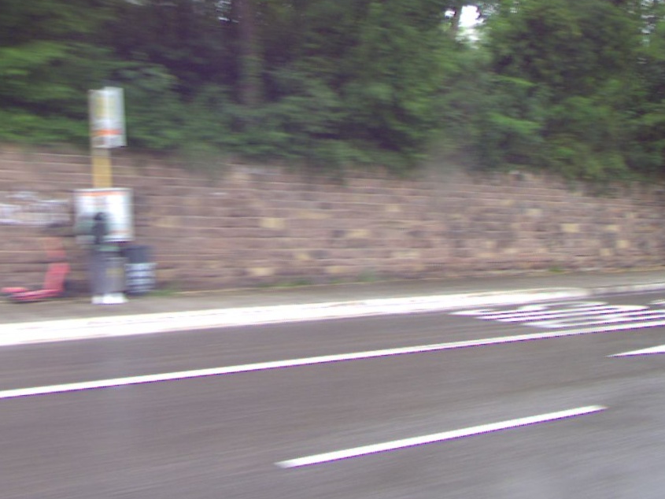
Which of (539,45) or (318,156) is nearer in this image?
(318,156)

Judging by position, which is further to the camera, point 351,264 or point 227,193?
point 351,264

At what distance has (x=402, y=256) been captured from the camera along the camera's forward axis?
17679mm

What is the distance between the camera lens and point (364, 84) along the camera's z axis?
15.8 metres

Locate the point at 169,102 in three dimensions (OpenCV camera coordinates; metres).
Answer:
(-2.97, -2.58, 13.81)

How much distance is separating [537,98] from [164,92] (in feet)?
41.5

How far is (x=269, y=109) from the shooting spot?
15227mm

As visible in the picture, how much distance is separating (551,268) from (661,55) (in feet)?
27.8

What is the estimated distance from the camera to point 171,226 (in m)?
14.0

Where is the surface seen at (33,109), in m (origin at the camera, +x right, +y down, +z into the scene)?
(-5.19, -2.35, 12.78)

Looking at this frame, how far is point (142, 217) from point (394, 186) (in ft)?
20.4

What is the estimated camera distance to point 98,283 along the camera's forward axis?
40.4 ft

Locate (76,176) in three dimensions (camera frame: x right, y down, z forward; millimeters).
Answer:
(-4406, -1192, 12844)

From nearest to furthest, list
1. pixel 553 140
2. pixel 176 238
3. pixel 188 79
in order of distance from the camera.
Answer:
pixel 176 238
pixel 188 79
pixel 553 140

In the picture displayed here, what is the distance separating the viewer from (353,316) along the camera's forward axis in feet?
42.9

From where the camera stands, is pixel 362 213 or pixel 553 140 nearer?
pixel 362 213

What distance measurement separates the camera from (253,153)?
594 inches

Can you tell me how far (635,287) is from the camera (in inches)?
714

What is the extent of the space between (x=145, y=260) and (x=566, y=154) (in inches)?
493

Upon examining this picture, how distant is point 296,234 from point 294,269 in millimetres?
688

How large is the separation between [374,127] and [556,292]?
17.2 feet

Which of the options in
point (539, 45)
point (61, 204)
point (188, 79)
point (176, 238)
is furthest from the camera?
point (539, 45)

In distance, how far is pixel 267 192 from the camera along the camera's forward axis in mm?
15335
